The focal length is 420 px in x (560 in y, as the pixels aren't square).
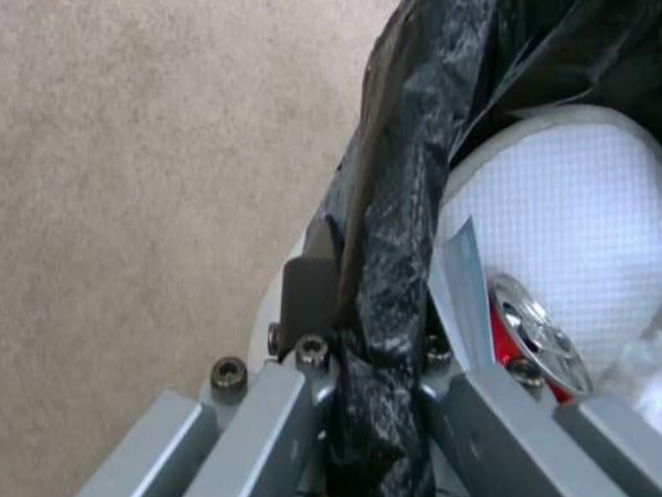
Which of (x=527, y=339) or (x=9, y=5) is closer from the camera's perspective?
(x=527, y=339)

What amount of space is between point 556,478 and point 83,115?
524 millimetres

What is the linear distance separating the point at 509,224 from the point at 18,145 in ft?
1.525

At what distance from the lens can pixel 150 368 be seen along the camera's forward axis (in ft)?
1.356

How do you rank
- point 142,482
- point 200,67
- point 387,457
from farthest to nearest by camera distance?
point 200,67 > point 387,457 > point 142,482

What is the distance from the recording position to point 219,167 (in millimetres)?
530

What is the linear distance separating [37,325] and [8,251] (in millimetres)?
61

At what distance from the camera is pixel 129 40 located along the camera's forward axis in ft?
1.714

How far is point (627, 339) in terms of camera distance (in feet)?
0.691

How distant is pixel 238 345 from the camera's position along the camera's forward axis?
1.537 feet

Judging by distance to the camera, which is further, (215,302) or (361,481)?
(215,302)

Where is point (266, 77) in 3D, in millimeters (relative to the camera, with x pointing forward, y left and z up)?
(623, 97, 192)

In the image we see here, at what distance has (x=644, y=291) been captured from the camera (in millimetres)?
204

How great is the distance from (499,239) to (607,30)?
7.4 centimetres

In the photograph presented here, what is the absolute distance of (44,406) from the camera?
1.173 feet

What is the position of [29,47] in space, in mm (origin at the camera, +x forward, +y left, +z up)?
(454, 341, 171)

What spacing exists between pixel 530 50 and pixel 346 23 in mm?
674

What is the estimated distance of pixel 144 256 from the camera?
445 millimetres

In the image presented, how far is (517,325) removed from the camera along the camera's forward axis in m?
0.189

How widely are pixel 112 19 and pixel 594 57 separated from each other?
1.784 ft

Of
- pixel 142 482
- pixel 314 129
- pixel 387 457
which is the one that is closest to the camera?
pixel 142 482

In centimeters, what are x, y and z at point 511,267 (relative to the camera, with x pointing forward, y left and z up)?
(20.3, -8.4, -0.7)

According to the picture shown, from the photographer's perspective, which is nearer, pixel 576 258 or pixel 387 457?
pixel 387 457
